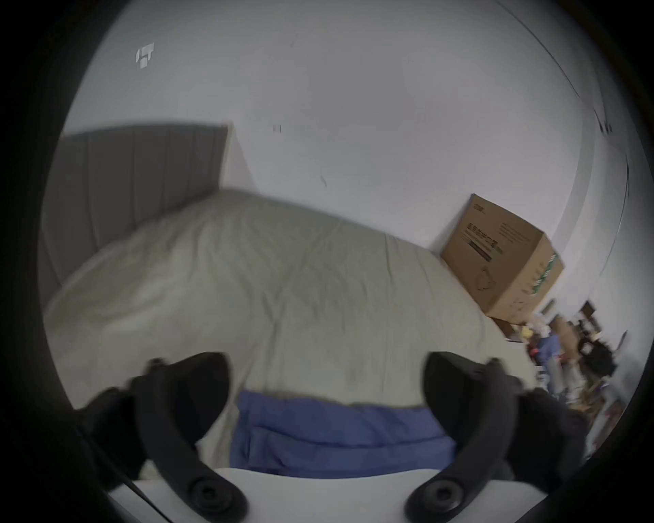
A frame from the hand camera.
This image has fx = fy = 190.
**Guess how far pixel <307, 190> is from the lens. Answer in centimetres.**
Looks like 103.0 cm.

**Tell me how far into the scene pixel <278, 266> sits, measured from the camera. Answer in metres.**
Approximately 0.519 m.

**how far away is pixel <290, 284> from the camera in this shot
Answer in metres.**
Pixel <290, 284> sits about 0.472 m away.

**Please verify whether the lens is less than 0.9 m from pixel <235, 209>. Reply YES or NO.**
YES

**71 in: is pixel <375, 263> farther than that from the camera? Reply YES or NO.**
NO

